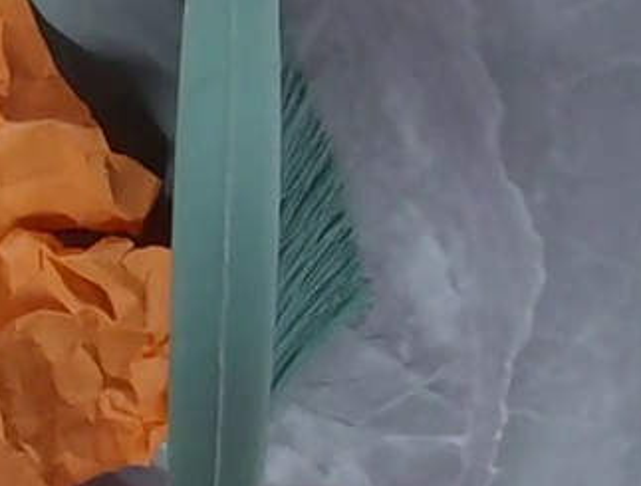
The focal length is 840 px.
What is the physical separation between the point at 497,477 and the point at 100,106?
0.16 meters

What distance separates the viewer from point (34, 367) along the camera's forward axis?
5.86 inches

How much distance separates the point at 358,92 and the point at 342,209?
2.7 centimetres

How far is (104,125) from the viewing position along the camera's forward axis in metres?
0.16

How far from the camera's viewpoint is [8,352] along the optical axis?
14.5 centimetres

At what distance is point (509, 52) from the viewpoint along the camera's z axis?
0.20m

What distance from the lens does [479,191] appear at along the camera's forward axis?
208 millimetres

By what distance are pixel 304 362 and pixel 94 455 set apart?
59mm

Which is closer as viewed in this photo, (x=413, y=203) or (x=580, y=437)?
(x=413, y=203)

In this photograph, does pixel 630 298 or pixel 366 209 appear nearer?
pixel 366 209

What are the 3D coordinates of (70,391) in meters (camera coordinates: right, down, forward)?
(-0.047, 0.028, 0.153)

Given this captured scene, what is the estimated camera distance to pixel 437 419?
227 millimetres

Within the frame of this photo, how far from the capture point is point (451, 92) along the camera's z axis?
0.640ft

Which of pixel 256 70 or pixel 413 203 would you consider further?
pixel 413 203

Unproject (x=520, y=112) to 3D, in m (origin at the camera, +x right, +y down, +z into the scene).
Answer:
(0.051, -0.033, 0.206)

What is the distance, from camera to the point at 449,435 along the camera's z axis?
23.1 centimetres

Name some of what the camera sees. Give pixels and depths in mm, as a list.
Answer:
- green brush (229, 177): 75 mm
